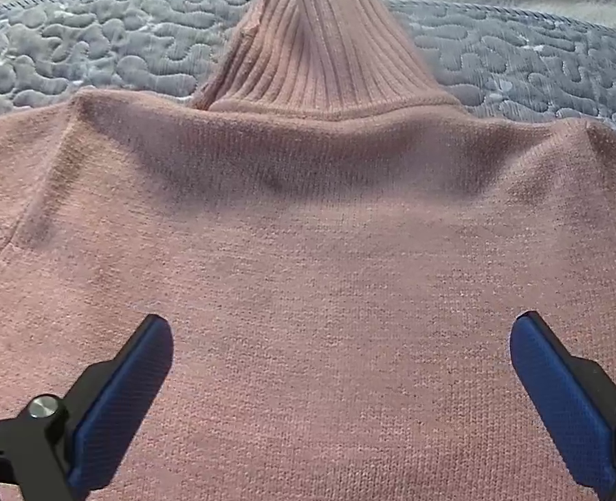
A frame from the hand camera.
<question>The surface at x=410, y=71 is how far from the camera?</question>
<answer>10.0 inches</answer>
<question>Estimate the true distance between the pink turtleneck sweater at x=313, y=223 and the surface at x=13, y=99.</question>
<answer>9.9 inches</answer>
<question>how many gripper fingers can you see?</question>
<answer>there are two gripper fingers in view.</answer>
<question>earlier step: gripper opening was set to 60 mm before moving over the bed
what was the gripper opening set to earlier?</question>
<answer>60 mm</answer>
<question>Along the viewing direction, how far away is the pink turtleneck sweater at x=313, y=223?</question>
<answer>8.8 inches</answer>
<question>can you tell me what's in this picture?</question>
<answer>a pink knit turtleneck sweater is spread out on a grey-blue quilted cover, with two black and blue gripper fingers at the lower edges.</answer>
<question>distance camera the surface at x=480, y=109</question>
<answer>10.5 inches</answer>
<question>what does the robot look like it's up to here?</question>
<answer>it looks like it's getting ready to fold or handle a piece of clothing laid out flat.</answer>
